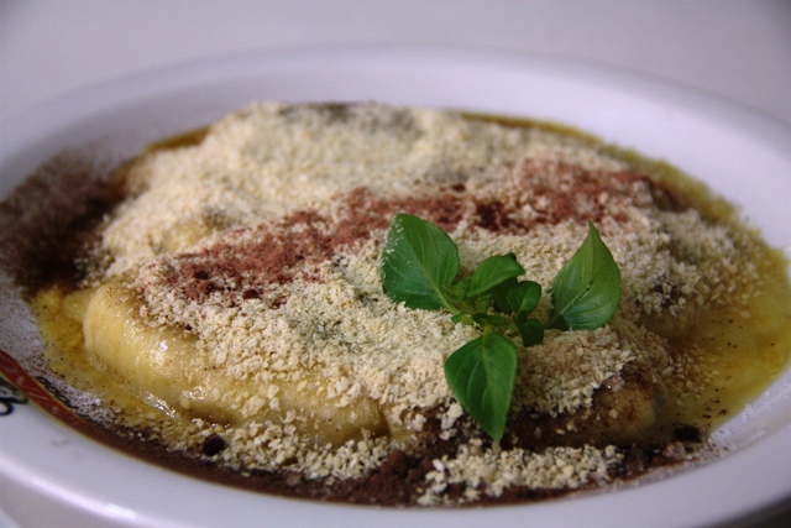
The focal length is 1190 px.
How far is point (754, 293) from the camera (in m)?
0.36
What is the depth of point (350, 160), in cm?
40.3
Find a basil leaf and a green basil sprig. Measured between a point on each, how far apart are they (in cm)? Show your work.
Basil leaf: pixel (485, 380), depth ≈ 28.7 cm
Green basil sprig: pixel (493, 307), depth ≈ 31.5 cm
Offset in the image plane ≈ 1.7 cm
Depth offset = 31.5 - 28.7 = 2.8 cm
Total distance = √(offset in the image plane² + depth offset²) = √(1.7² + 2.8²) = 3.3 cm
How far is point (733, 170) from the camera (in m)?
0.40
